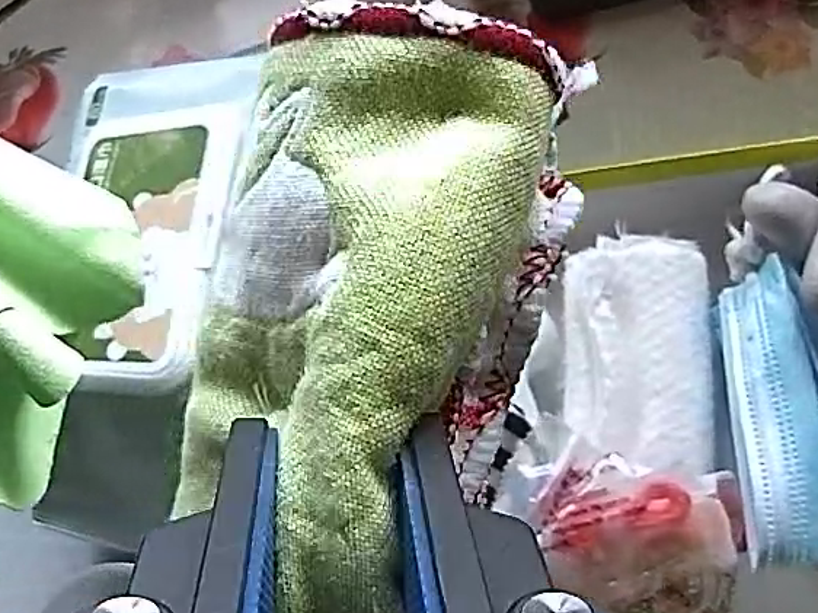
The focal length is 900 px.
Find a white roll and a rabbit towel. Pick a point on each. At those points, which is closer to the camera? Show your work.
White roll: at (635, 345), depth ≈ 24.0 cm
Rabbit towel: at (373, 271), depth ≈ 11.6 cm
Comparison: 11.6 < 24.0
Answer: rabbit towel
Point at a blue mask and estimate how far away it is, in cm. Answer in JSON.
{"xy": [809, 404], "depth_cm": 20.4}
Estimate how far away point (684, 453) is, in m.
0.223
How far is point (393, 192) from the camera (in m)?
0.121
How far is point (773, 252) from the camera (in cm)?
23.0
